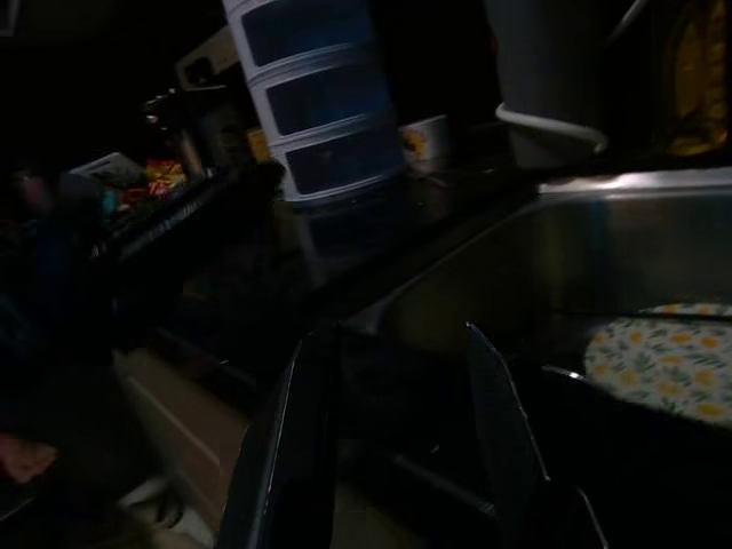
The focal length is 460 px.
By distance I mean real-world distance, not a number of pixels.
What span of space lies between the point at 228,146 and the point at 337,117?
383 mm

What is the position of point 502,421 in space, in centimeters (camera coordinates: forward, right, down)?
(8.2, 2.5, 2.8)

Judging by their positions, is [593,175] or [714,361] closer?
[714,361]

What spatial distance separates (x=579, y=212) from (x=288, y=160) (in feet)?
1.50

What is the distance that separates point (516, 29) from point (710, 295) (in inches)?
14.28

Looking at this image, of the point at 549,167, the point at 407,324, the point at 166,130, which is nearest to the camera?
the point at 407,324

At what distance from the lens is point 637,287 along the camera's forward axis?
0.53 metres

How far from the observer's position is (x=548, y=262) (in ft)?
1.82

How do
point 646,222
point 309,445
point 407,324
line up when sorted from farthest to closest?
point 646,222, point 407,324, point 309,445

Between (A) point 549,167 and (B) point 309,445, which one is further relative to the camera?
(A) point 549,167

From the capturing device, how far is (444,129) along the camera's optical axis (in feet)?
2.47

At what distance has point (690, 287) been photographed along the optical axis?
495mm

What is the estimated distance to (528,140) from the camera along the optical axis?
0.57 meters

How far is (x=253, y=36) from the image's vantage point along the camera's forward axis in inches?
28.06

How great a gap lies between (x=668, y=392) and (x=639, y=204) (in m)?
0.20

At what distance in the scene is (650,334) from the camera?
0.49 metres

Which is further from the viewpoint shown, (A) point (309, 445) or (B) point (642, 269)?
(B) point (642, 269)

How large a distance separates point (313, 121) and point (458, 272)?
40.2 cm

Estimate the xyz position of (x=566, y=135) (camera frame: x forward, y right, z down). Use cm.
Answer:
(53.6, 23.6, -15.2)

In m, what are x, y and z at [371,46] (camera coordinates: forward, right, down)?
(0.738, 0.009, -0.353)

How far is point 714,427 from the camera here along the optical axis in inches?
4.98

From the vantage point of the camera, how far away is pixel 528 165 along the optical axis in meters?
0.59
